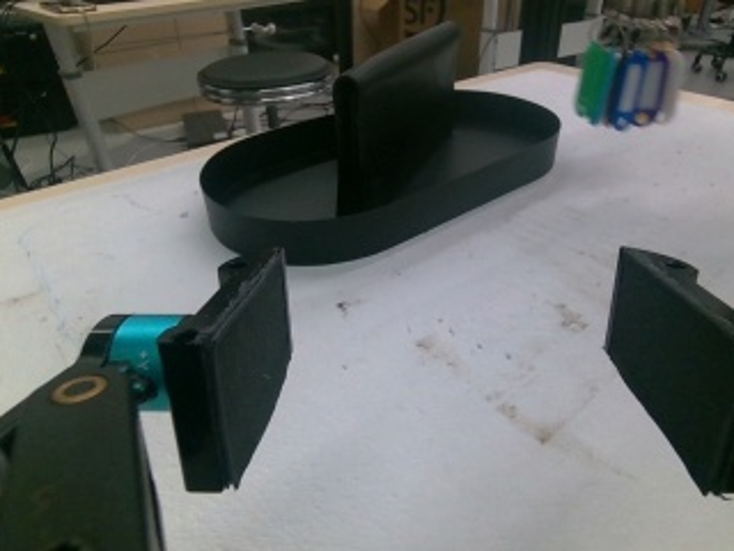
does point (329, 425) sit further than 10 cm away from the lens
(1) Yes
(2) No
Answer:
1
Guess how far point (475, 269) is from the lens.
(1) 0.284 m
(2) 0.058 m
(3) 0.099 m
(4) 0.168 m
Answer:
1
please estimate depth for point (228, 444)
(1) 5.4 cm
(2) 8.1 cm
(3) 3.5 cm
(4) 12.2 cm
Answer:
2
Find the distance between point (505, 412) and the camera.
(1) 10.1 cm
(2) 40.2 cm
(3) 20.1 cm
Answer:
3
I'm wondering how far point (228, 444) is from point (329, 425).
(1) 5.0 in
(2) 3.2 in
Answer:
1
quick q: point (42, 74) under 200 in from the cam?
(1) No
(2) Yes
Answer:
2
